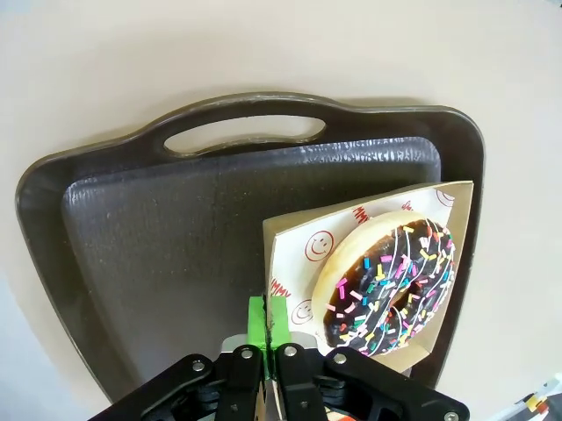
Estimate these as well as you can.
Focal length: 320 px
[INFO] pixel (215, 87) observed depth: 16.1 centimeters
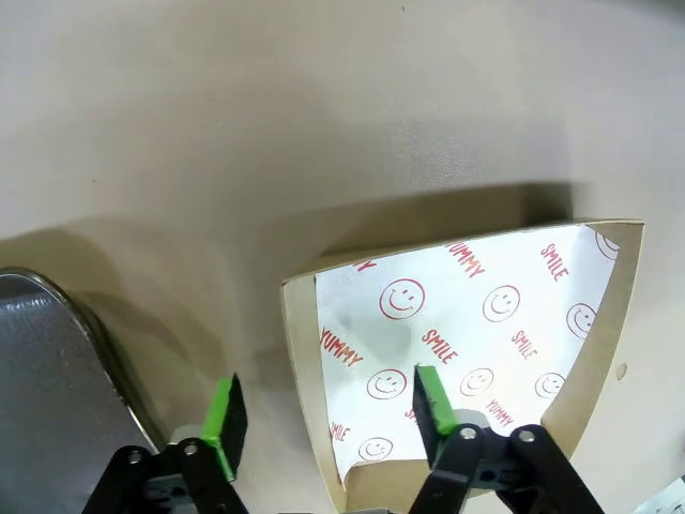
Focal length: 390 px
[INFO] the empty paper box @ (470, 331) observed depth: 15.5 centimeters
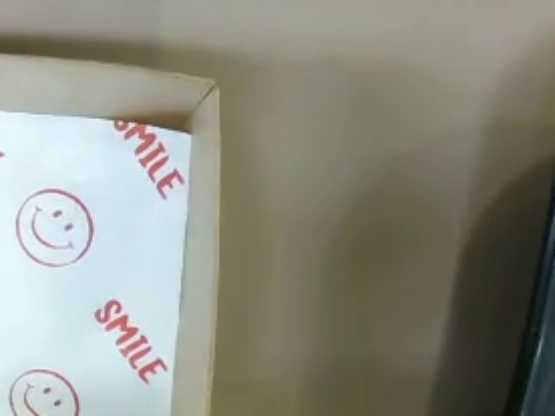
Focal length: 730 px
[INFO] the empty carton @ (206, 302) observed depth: 15.8 centimeters
